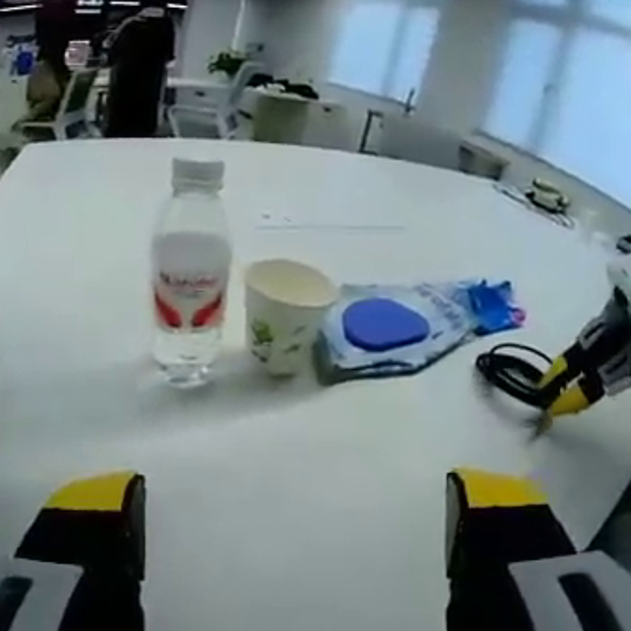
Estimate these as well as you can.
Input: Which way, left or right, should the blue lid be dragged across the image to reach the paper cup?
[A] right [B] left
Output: B
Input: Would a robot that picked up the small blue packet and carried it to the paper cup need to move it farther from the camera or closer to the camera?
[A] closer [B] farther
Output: A
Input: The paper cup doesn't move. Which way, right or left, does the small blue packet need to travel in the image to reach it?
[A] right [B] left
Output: B
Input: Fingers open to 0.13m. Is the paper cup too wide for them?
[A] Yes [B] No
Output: B
